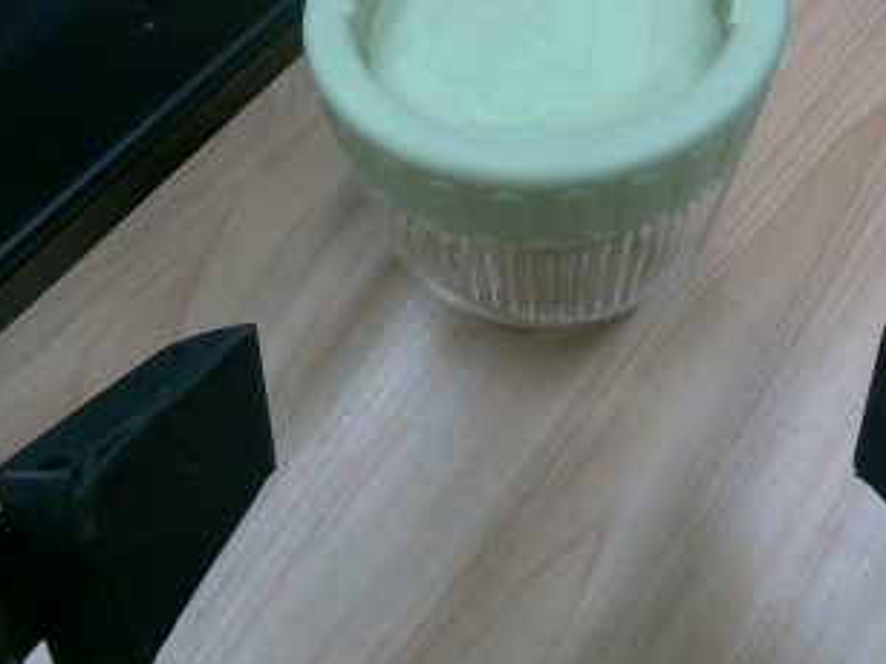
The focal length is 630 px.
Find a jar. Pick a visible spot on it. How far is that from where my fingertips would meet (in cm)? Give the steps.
Where the fingertips would meet: at (564, 388), depth ≈ 11.4 cm
Jar: at (544, 137), depth ≈ 8.8 cm
Ahead = object depth - fingertip depth = 8.8 - 11.4 = -2.6 cm
Right of the fingertips ≈ -0.5 cm
Down from the fingertips ≈ -3.7 cm
Total distance = √(ahead² + right² + down²) = √((-2.6)² + (-0.5)² + (-3.7)²) = 4.5 cm
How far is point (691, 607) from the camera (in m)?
0.130
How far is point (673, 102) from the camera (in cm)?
9.0
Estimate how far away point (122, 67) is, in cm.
18.7
